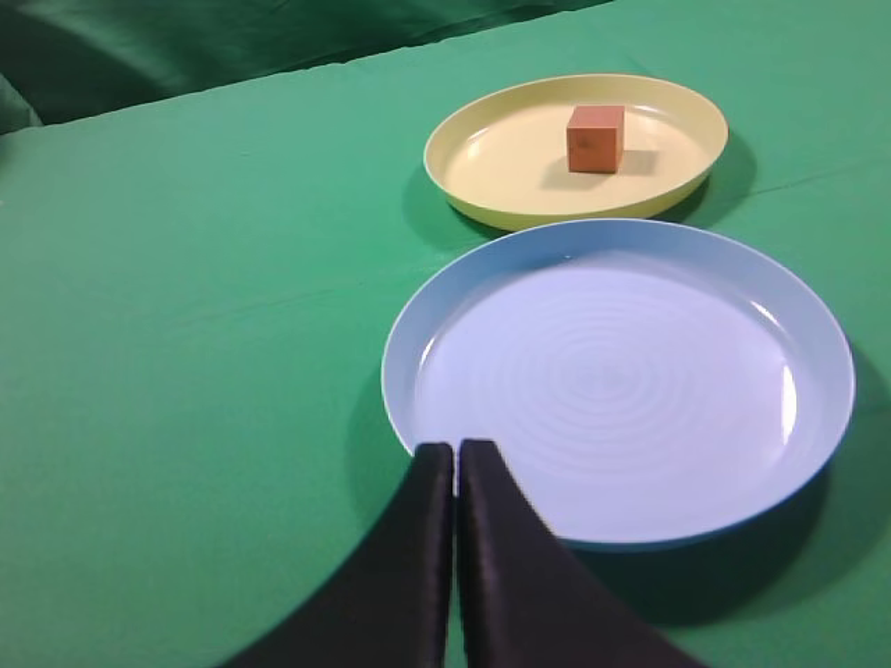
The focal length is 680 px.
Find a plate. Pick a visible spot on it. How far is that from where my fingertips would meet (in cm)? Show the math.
Where the fingertips would meet: pixel (458, 491), depth ≈ 12.0 cm
Plate: pixel (489, 162), depth ≈ 49.3 cm
Ahead = object depth − fingertip depth = 49.3 − 12.0 = 37.3 cm
Right of the fingertips ≈ 2.9 cm
Down from the fingertips ≈ -13.9 cm
Total distance = √(ahead² + right² + down²) = √(37.3² + 2.9² + (-13.9)²) = 39.9 cm
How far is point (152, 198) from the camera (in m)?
0.531
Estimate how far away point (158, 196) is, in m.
0.532
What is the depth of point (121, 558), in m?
0.286
